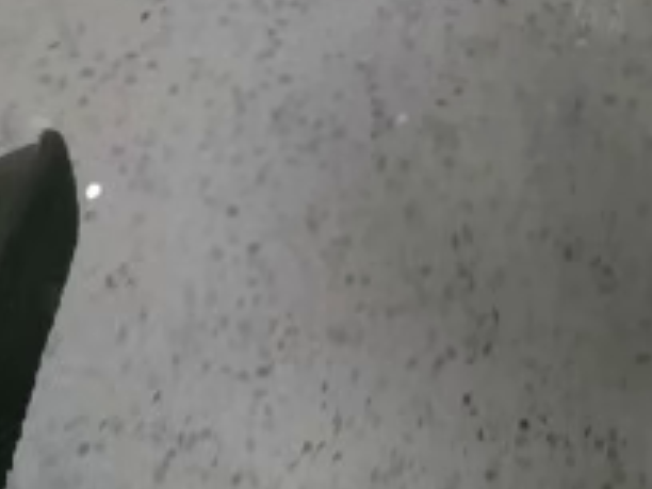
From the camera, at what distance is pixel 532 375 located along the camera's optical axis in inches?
11.11

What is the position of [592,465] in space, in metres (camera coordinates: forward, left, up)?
(0.276, -0.072, -0.059)

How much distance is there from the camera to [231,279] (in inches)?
11.67

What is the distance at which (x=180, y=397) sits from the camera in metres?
0.29

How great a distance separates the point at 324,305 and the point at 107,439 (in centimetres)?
7.0

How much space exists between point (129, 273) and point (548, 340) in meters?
0.12

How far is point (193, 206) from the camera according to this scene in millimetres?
302

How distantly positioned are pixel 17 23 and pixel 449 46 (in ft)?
0.43

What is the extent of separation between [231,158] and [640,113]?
0.391 ft

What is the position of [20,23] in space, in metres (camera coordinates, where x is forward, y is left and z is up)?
(0.321, 0.093, 0.068)

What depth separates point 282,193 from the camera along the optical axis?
0.986 feet

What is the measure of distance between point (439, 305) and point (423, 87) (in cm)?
6.5

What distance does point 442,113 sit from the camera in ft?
0.99

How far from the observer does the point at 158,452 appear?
0.29 m

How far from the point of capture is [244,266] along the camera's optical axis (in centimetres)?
29.7

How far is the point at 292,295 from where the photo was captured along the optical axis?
293mm

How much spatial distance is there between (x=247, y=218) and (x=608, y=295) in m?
0.10

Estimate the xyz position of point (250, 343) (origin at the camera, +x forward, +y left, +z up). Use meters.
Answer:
(0.291, 0.021, -0.028)
